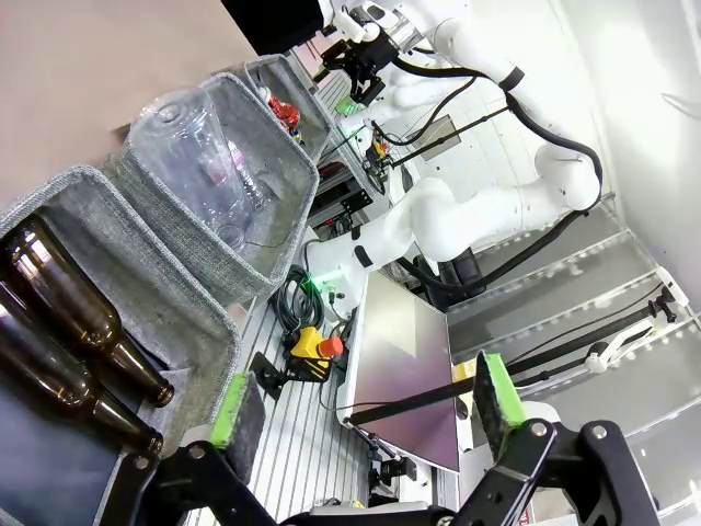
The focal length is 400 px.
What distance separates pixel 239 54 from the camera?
79.7cm

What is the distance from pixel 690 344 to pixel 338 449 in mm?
2620

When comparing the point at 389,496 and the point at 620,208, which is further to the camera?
the point at 620,208

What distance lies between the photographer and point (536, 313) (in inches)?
112.64

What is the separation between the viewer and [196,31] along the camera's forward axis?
2.154ft

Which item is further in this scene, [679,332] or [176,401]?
[679,332]

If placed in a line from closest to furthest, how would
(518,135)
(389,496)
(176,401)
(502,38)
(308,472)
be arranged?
(176,401) < (308,472) < (389,496) < (502,38) < (518,135)

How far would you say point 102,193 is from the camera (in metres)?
0.28

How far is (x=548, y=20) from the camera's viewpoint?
216.2 centimetres

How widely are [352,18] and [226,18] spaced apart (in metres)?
0.40

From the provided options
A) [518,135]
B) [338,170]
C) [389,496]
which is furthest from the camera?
[518,135]

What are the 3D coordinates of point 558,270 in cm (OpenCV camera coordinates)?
(170.7, 0.9, 296.9)

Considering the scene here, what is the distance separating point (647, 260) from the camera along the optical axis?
8.258ft

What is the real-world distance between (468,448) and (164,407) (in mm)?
1140

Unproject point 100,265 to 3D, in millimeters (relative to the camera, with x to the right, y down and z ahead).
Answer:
(-224, -3, 308)

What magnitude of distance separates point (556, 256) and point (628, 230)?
27.32 inches

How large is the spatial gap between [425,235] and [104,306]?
2.139 ft

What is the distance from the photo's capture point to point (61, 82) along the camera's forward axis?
332 mm

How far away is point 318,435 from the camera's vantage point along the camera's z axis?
2.445 feet

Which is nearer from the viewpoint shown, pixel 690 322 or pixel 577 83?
pixel 690 322

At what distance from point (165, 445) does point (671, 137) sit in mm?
2595

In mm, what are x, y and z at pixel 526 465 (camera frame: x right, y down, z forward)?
(41, 46, 79)

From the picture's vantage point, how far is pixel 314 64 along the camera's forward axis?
1794 mm
